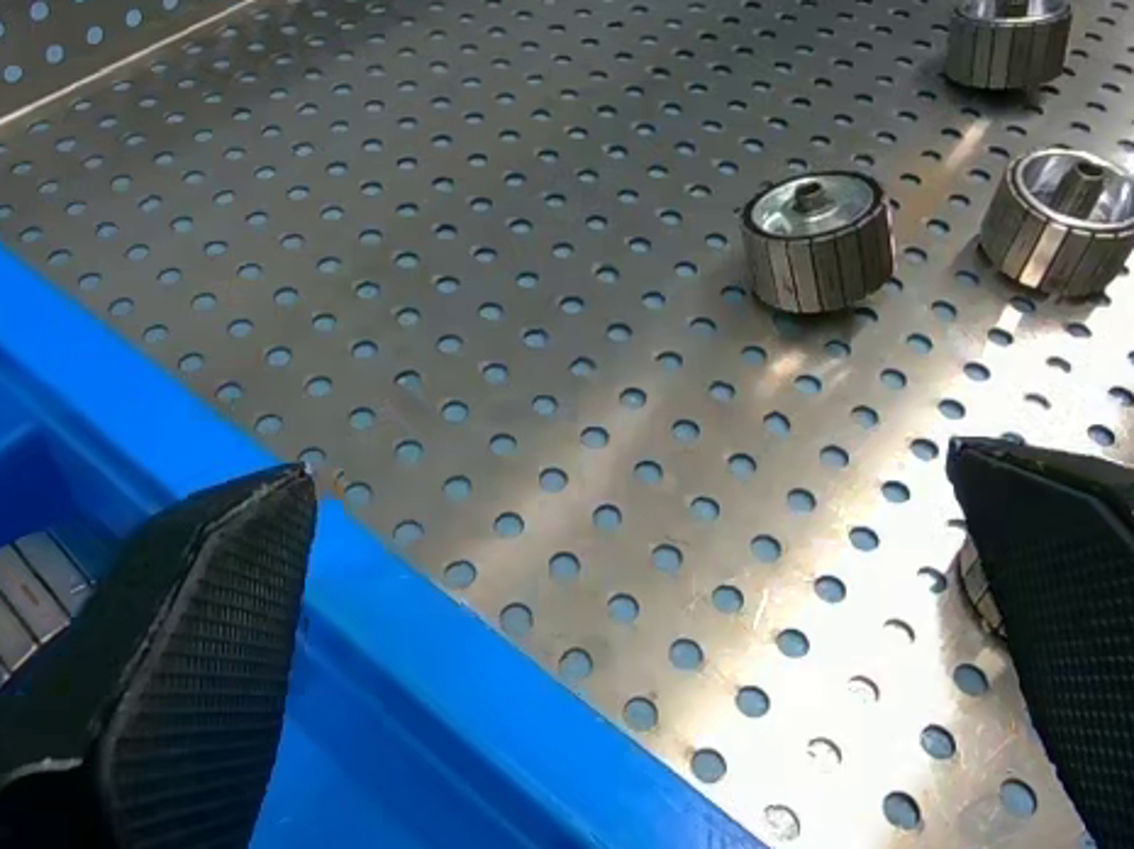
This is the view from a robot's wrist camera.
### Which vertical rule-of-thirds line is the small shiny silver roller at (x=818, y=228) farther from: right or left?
left

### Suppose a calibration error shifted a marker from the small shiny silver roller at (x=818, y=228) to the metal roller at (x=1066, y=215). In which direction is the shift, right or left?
right

